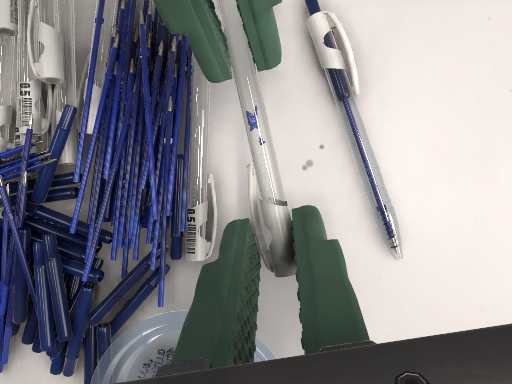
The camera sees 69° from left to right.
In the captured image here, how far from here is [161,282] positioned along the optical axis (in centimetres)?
19.6

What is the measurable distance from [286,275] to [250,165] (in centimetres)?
4.6

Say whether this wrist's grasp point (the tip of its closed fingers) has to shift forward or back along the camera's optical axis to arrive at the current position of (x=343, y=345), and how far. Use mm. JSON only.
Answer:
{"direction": "back", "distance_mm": 75}

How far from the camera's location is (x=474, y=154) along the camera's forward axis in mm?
184

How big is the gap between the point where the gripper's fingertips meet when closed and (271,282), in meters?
0.055

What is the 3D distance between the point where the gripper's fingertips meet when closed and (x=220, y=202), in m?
0.058

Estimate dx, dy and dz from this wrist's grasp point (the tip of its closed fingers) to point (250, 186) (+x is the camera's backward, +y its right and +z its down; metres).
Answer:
(-0.001, -0.010, -0.019)

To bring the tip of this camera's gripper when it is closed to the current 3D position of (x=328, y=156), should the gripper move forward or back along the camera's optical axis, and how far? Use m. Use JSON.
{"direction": "forward", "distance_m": 0.043}

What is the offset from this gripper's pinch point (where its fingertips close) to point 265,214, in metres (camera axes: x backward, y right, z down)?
(0.005, -0.004, -0.008)

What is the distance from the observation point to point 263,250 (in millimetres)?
151

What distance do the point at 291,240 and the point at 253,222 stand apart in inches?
0.70

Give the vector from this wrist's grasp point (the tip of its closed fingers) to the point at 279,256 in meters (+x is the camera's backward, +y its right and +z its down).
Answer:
(0.008, 0.001, 0.008)

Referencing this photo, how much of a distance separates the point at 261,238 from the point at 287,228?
0.014m

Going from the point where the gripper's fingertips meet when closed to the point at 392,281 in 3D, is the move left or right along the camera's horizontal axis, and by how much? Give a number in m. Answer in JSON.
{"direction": "right", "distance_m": 0.062}

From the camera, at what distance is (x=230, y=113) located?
0.662ft

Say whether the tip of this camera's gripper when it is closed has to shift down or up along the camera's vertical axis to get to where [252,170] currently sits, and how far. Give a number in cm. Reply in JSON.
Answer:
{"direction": "up", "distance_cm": 2.6}

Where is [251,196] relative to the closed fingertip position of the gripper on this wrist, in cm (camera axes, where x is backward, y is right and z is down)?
(-0.1, -1.0, -1.5)

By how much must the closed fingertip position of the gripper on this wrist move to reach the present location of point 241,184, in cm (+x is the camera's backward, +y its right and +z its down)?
(-4.9, -1.6, -2.1)

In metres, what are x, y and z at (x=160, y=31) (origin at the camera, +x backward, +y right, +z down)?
(-0.201, -0.052, -0.087)

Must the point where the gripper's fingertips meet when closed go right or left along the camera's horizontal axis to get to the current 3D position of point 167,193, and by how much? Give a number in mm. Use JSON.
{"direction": "left", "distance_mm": 55}
